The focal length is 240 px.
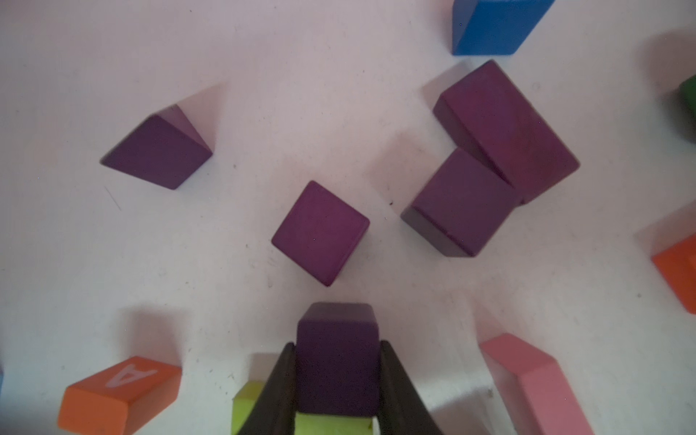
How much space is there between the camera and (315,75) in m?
0.140

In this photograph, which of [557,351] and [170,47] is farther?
[170,47]

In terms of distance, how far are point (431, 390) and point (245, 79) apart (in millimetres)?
184

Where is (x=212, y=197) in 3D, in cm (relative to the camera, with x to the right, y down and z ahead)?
(-6.9, -1.0, 13.8)

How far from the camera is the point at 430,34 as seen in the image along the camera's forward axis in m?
0.135

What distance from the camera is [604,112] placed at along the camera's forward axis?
12.0 centimetres

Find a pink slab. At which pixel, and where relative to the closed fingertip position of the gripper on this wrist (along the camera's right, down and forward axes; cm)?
[538, 384], offset (6.9, 0.3, -1.1)

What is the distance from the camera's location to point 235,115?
0.143 m

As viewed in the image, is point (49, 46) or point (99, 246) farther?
point (49, 46)

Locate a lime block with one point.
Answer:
[244, 406]

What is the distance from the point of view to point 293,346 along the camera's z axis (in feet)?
0.298

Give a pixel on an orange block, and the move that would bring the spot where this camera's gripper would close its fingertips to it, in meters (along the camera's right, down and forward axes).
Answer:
[117, 395], offset (-0.091, 0.018, 0.006)

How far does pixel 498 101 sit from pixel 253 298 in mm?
148

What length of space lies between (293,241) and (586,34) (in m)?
0.178

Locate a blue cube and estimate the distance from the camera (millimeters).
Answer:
(493, 27), 113 millimeters

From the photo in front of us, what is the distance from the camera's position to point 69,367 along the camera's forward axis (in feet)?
0.439

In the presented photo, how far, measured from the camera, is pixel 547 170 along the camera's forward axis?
10.4 cm

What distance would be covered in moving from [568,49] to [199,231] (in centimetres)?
21.6

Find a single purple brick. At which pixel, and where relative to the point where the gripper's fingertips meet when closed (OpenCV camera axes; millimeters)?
[338, 368], offset (0, 1, -6)

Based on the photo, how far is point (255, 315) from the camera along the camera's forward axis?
0.127m

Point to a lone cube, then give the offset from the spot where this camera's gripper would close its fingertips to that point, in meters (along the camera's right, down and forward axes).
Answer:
(320, 232), offset (-0.007, -0.045, 0.004)

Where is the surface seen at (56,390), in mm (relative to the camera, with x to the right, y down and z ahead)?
(-153, 89, 133)

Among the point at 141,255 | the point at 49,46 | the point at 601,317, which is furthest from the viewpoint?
the point at 49,46
